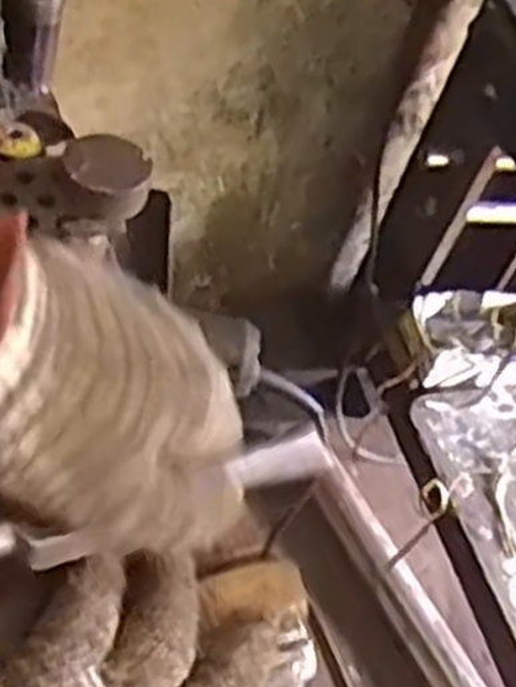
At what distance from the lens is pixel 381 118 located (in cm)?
152.0

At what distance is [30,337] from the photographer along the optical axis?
0.31 meters

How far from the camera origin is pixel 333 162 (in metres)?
1.55

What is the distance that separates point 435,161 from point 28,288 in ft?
3.22

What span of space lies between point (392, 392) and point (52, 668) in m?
1.09

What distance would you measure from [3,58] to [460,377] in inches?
31.36

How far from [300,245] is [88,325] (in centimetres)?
133.2

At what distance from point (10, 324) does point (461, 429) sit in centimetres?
114.3

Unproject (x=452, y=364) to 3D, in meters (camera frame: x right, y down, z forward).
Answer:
(0.259, 0.024, 1.402)

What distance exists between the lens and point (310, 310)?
1.69 m

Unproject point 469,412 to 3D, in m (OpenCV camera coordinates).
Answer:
(0.280, 0.088, 1.404)

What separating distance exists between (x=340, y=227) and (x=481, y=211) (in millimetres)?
367

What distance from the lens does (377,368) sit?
1.60m

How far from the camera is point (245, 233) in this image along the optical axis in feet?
5.19

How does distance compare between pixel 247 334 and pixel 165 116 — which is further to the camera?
pixel 165 116

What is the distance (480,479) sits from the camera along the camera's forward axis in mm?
1341

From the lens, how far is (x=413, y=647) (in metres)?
1.52

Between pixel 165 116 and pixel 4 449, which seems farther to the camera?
pixel 165 116

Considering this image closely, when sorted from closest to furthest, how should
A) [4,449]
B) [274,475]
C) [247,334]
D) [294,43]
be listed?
1. [4,449]
2. [274,475]
3. [247,334]
4. [294,43]

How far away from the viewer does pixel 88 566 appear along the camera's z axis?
377mm

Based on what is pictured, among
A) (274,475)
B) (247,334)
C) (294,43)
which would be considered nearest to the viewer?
(274,475)

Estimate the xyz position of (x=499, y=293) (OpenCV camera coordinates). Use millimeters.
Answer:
(347, -77, 1506)
